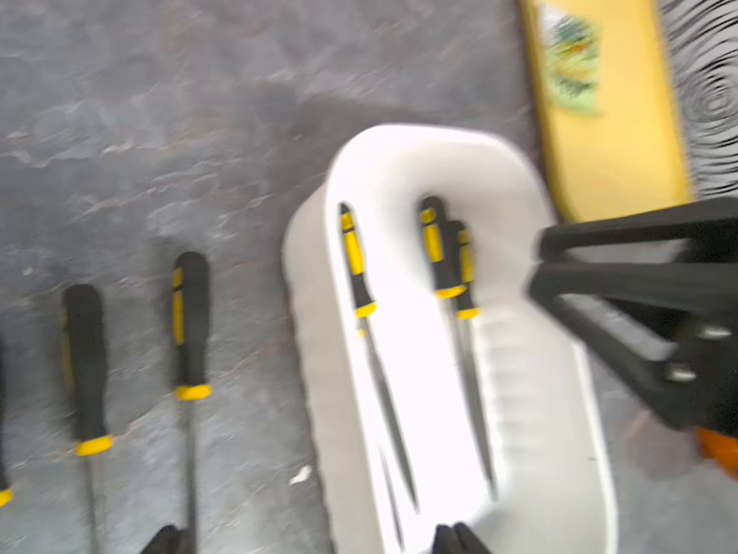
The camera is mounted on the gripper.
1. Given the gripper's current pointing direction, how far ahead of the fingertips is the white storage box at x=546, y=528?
~114 mm.
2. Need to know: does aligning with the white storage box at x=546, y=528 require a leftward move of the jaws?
Nope.
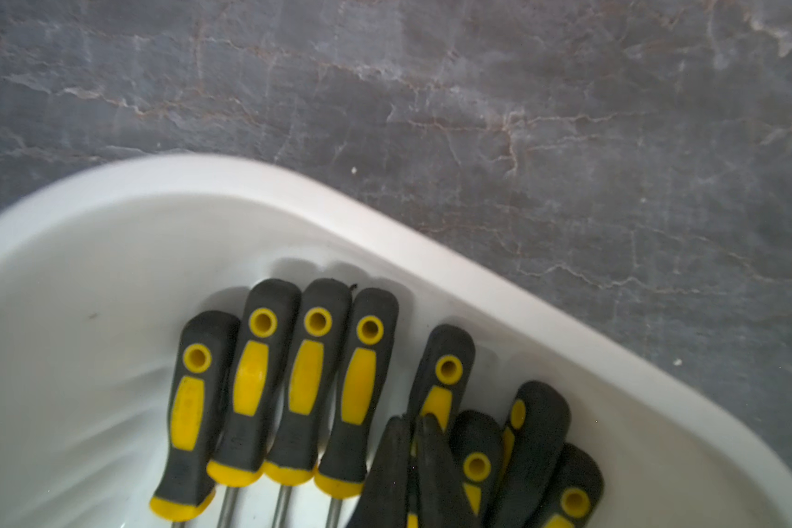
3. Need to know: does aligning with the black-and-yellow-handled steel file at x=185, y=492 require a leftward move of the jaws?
Yep.
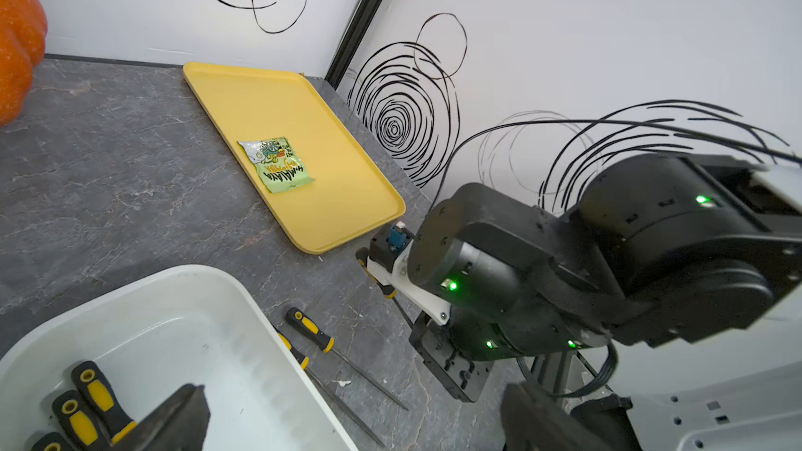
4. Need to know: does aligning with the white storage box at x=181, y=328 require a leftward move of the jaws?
Yep.
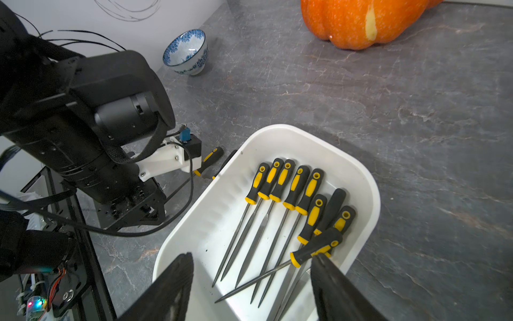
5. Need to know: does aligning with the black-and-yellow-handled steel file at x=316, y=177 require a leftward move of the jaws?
Nope.
